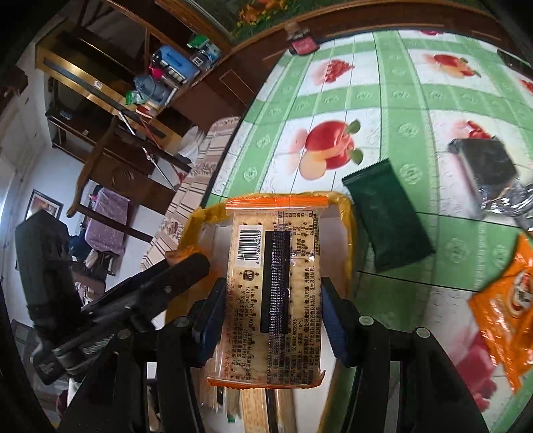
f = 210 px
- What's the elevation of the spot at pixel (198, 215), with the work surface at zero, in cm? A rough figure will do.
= 4
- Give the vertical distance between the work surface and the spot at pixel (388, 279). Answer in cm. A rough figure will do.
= 0
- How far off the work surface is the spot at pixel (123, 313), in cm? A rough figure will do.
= 14
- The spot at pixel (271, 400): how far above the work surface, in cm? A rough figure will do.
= 2
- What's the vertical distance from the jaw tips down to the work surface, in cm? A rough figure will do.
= 6
